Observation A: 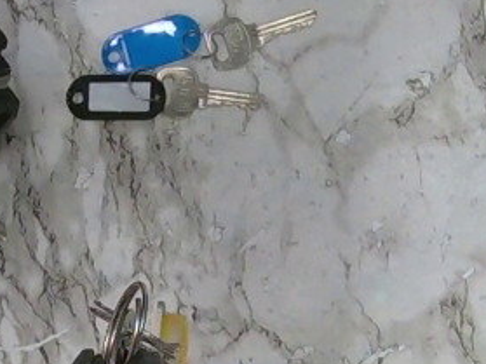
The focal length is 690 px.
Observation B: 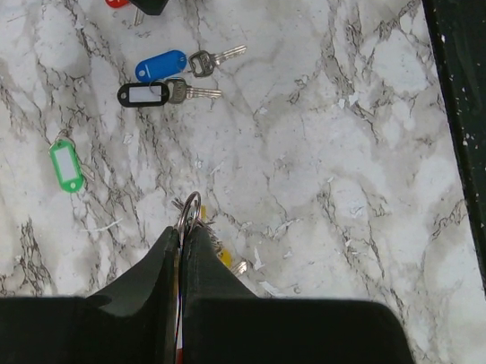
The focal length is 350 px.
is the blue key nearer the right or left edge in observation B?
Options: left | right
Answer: left
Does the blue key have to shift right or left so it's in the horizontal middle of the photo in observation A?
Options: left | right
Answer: right
